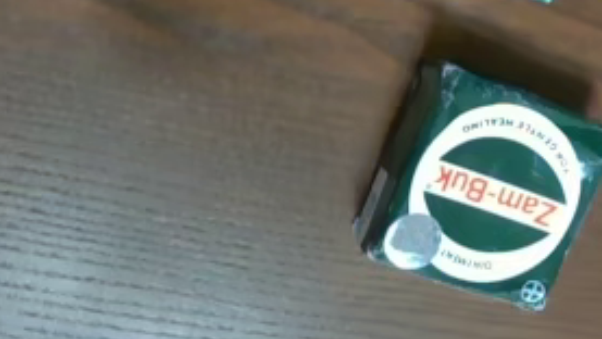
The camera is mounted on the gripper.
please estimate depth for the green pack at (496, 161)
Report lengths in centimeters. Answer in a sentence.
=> The distance between the lens and the green pack at (496, 161) is 20.9 cm.
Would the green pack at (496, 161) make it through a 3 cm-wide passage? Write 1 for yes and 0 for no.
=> 0
